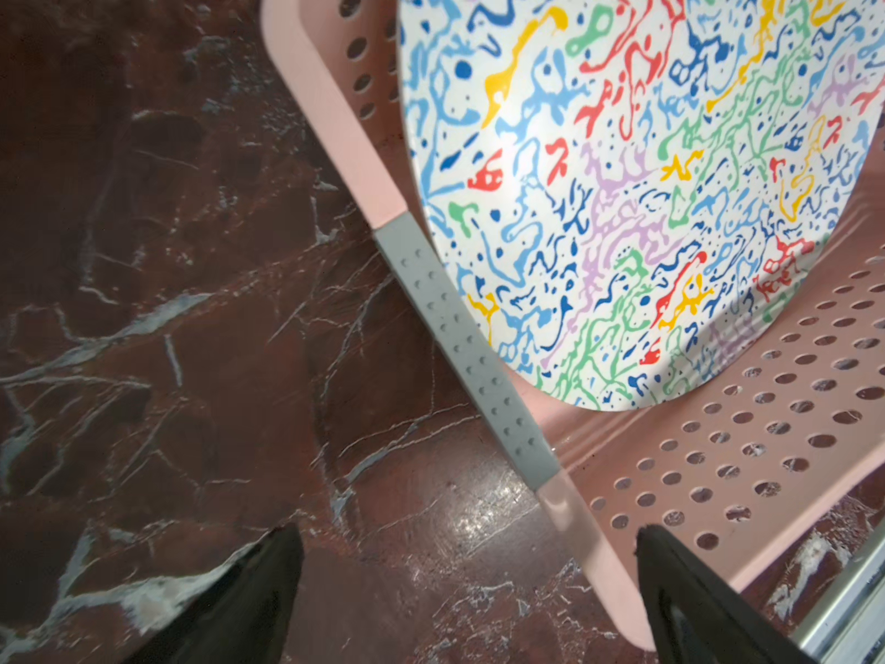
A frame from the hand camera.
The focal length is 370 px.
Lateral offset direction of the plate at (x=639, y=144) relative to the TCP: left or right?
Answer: Right.
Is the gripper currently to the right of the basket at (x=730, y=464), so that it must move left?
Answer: No.
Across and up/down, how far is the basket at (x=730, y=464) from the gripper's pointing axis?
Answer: 4.3 in right / 1.1 in down.
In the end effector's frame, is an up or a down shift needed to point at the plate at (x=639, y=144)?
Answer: Up.
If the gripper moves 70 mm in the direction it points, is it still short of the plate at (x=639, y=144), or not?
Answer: Yes.
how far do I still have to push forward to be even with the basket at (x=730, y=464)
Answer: 2.0 in.
